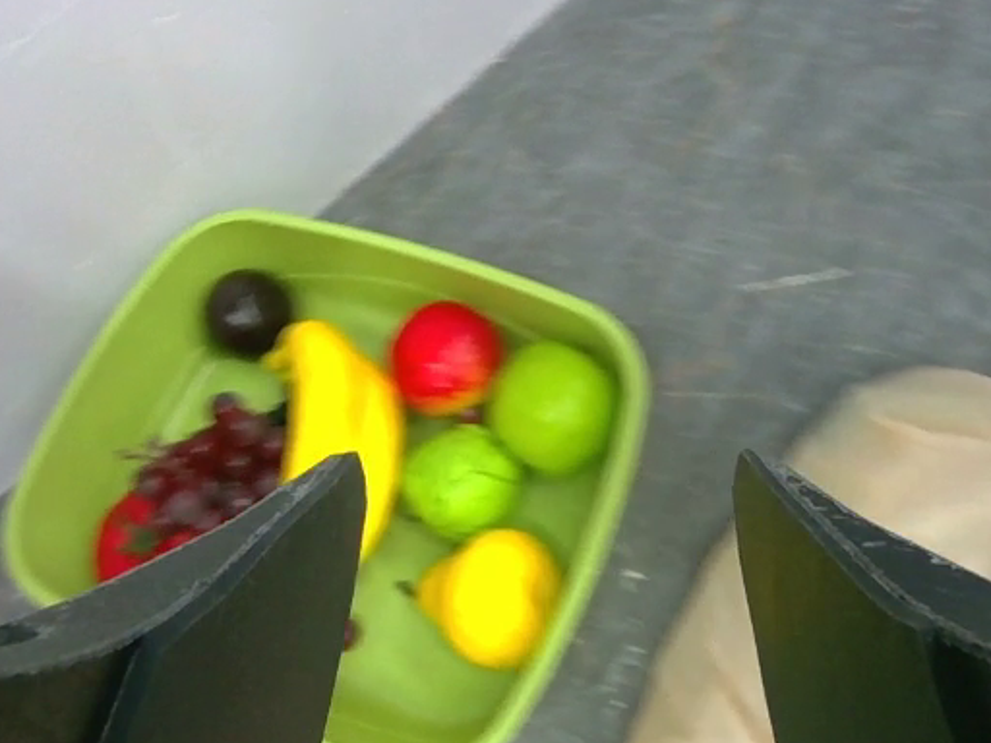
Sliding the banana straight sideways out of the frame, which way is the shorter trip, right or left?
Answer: left
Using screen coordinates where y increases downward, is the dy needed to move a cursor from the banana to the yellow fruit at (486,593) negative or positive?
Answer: positive
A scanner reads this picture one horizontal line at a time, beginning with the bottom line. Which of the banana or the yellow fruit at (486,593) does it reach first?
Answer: the yellow fruit
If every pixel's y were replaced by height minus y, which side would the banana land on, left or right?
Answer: left
